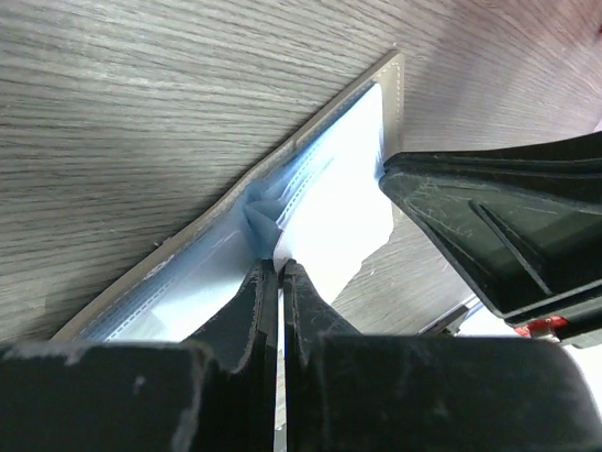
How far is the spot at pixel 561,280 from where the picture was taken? 17.0 centimeters, roughly.
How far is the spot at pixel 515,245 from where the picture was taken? 17.2 centimeters, roughly.
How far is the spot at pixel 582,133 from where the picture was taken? 54.8 centimeters, roughly.
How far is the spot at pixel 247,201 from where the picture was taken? 13.6 centimeters, roughly.
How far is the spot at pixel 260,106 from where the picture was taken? 12.4 centimeters, roughly.
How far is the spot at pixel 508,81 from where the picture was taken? 26.0 centimeters, roughly.
